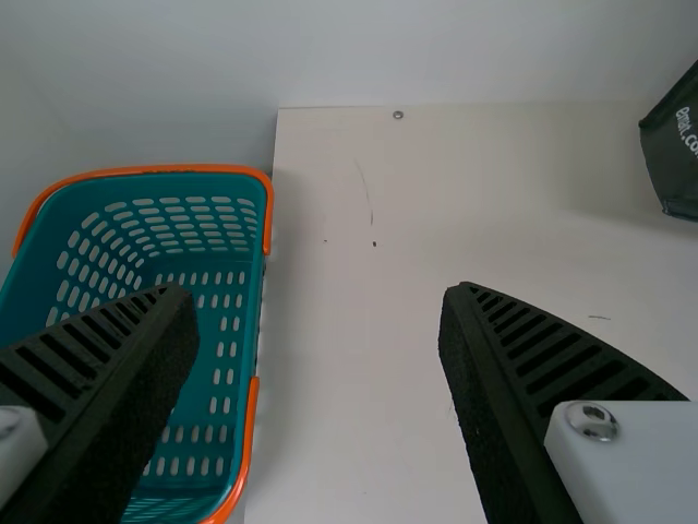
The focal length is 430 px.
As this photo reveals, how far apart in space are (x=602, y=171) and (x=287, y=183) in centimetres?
40.1

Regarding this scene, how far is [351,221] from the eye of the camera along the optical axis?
0.512m

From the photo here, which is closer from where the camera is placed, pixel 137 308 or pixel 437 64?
pixel 137 308

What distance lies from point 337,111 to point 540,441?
57.4cm

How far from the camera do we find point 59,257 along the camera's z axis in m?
0.467

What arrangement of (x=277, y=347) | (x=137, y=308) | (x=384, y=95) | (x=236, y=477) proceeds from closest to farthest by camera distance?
(x=137, y=308) → (x=236, y=477) → (x=277, y=347) → (x=384, y=95)

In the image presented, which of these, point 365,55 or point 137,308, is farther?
point 365,55

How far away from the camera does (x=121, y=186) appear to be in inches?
19.87

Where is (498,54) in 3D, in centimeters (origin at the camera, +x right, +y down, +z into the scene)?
(18.7, -25.1, 52.7)

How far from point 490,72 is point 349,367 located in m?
0.414

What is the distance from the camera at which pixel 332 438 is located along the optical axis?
404 mm

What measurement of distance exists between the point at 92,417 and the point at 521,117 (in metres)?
0.622

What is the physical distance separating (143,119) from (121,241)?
0.185 meters

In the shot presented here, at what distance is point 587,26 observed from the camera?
0.498m

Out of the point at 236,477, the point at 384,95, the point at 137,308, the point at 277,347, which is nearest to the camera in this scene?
the point at 137,308

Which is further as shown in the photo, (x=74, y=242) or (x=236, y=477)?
(x=74, y=242)

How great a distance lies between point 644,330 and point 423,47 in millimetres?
406

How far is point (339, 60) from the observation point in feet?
1.748

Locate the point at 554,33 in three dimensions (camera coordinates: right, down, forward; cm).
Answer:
(24.6, -26.5, 50.4)

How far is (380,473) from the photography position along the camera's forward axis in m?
0.390

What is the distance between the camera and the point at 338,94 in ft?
1.897

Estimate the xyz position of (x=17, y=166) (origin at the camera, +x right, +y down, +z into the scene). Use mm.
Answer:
(-432, -116, 549)

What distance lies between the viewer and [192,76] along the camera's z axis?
21.67 inches
